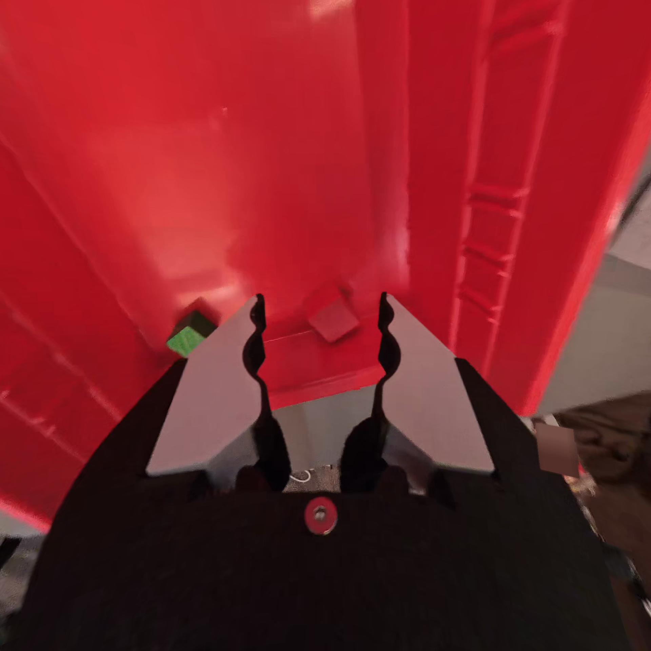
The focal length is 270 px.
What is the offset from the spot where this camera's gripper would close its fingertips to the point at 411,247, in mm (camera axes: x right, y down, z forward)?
(55, -36, 22)

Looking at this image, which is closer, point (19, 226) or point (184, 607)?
point (184, 607)

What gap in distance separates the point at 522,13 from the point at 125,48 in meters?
0.143

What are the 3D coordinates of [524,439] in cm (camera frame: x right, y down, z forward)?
(4.9, 2.8, 6.7)

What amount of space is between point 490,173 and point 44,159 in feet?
0.632

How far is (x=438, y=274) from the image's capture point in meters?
0.154

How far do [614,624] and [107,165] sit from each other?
8.30 inches

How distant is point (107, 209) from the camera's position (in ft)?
0.459

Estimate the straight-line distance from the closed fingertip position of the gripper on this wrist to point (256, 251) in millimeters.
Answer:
53

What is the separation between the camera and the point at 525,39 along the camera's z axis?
78 mm

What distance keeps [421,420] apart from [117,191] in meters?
0.171

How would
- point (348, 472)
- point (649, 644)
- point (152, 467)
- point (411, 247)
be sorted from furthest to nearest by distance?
point (649, 644) → point (348, 472) → point (411, 247) → point (152, 467)

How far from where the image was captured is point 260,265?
16.9 cm

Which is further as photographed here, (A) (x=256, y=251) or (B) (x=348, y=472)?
(B) (x=348, y=472)

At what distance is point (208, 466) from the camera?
61 mm

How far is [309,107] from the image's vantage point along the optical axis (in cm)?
13.1

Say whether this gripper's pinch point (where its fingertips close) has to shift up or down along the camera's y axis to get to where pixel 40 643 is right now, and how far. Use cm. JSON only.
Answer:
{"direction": "down", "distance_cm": 6.0}

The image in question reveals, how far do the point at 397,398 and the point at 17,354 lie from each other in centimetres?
14.8

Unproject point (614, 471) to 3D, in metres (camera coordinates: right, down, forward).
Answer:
(0.421, 0.213, 0.398)

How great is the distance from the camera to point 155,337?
0.184 metres

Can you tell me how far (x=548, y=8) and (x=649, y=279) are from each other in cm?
27.4

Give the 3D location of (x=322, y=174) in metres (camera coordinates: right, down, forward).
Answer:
(-0.001, -0.082, 0.148)

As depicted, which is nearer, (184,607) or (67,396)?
(184,607)

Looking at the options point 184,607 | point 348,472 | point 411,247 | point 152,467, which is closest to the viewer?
point 184,607

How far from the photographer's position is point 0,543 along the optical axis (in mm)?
650

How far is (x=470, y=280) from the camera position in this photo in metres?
0.132

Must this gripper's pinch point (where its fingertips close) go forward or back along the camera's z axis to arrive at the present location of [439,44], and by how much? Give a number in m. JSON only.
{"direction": "back", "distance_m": 0.046}
